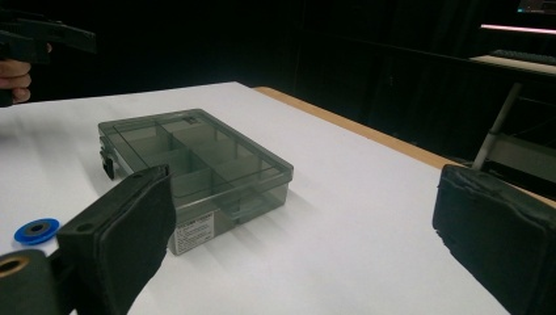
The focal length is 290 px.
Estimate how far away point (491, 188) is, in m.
0.072
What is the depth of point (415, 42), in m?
1.630
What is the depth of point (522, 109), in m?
1.609
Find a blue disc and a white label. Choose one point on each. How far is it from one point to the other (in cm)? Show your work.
Blue disc: at (37, 231), depth ≈ 23.1 cm
White label: at (193, 232), depth ≈ 23.3 cm
Gap in the image plane ≈ 12.8 cm
Depth gap = 23.3 - 23.1 = 0.2 cm
Total distance = sqrt(gap in the image plane^2 + depth gap^2) = sqrt(12.8^2 + 0.2^2) = 12.8 cm
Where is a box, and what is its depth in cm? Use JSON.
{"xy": [211, 205], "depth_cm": 23.1}
